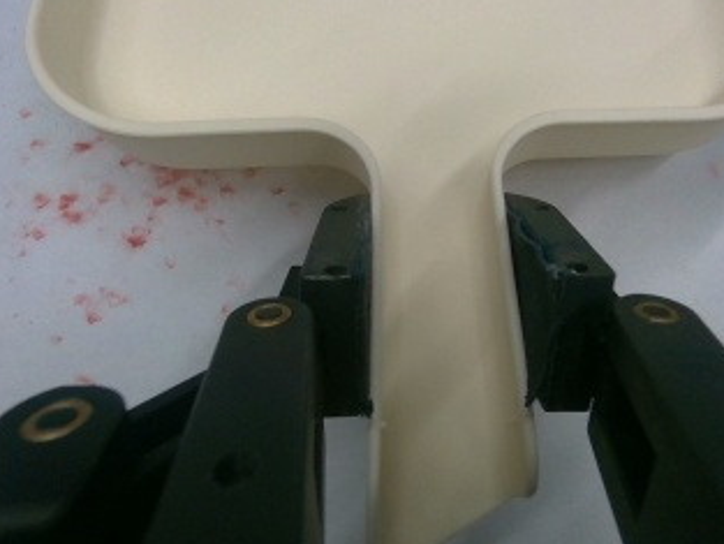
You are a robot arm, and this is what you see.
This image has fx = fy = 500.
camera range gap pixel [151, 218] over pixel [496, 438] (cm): 4
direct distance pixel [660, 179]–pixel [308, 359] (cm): 11
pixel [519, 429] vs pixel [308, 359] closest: pixel [308, 359]
